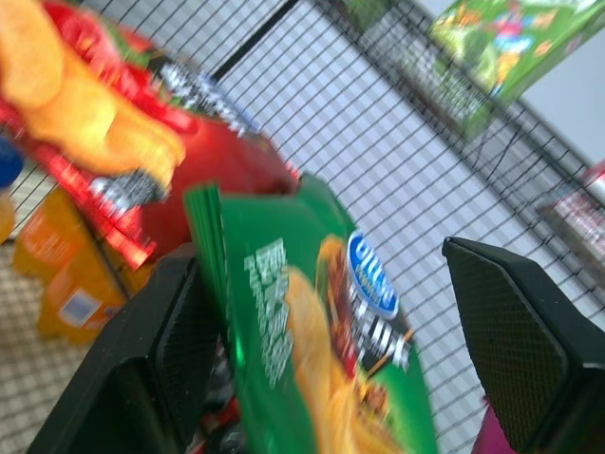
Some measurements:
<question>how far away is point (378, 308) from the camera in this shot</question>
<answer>Approximately 165 mm.</answer>
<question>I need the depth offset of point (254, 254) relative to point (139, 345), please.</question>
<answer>Approximately 22 mm.</answer>
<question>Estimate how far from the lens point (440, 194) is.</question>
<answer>It's roughly 659 mm from the lens.</answer>
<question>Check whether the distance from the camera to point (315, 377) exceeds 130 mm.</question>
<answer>No</answer>
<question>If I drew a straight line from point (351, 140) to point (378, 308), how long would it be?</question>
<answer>Roughly 594 mm in a straight line.</answer>
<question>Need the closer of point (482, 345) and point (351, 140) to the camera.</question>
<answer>Point (482, 345) is the nearer one.</answer>
